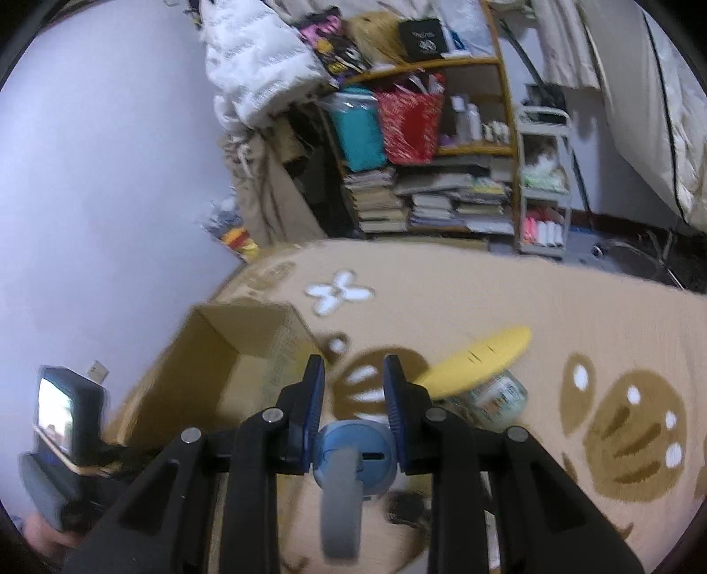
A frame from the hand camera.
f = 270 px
[request] Give me the depth of point <188, 187>.
[reply] It's 101.7 cm away.
[request] Please compute the straight-line distance between point <336, 191> and point <408, 173>.
[reply] Looks like 33.4 cm.
[request] Please determine how far apart point <188, 187> and point <304, 271> are.
[reply] approx 95.8 cm
[request] Could you tell me how far apart point <223, 183> and point <412, 155> really are?
[reply] About 90.6 cm, straight-line.
[request] What is the depth value of point <412, 155>?
[reply] The camera is 79.1 cm from point <412, 155>.
[request] Which is further off, point <223, 183> or point <304, 271>?
[reply] The more distant is point <223, 183>.
[request] Find the depth of point <469, 115>.
[reply] Somewhere near 74.9 cm.
[request] Point <408, 173> further away than point <336, 191>?
[reply] No.
